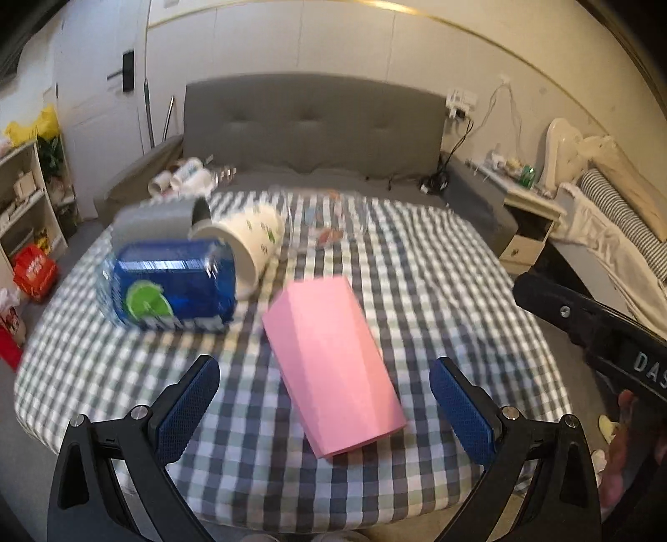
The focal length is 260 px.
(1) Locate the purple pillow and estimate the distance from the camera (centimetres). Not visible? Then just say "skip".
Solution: skip
(2) Where in the image can you see a checked tablecloth? Not visible? Then just say "skip".
Solution: x=437, y=292
(3) Where in the image do you see a paper cup, and how far from the camera (in centimetres)? Not visible? Then just say "skip".
Solution: x=246, y=246, 18.5 centimetres
(4) Give a pixel on a blue bottle, and its distance along the optical axis in centimetres. Not visible? Then just say "skip".
Solution: x=166, y=288, 15.1 centimetres
